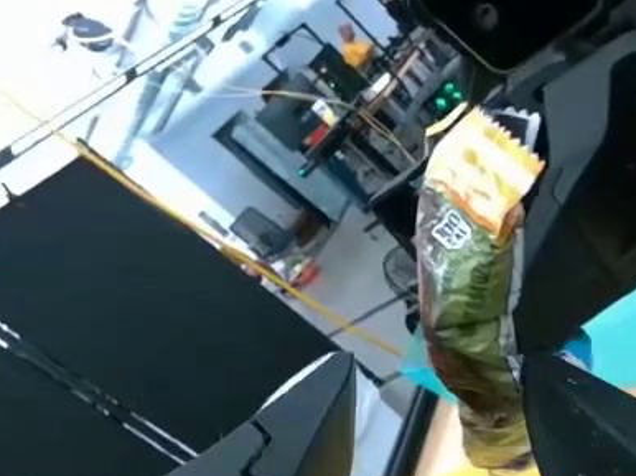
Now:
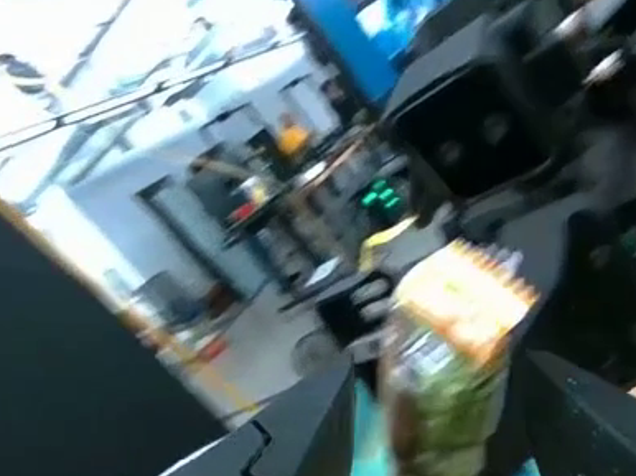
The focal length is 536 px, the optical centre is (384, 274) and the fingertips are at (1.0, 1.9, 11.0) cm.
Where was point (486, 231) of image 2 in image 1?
[533, 100]
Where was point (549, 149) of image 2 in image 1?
out of view
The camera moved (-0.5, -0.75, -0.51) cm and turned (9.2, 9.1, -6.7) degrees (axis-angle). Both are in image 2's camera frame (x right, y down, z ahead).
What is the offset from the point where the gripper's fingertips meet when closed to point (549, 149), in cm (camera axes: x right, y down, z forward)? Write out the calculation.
Same point in image 1: out of view, so can't triangulate
Depth by eye ≈ 16.9 cm
Right of the camera = (x − centre x) × depth / focal length = (549 − 384) × 16.9 / 536 = 5.2 cm
Down from the camera = (y − centre y) × depth / focal length = (149 − 274) × 16.9 / 536 = -3.9 cm
From the fingertips = (right, down, depth) − fingertips = (5.2, -3.9, 16.9) − (1.0, 1.9, 11.0) = (4.2, -5.8, 5.9) cm
Would the fingertips close on that exact spot? no
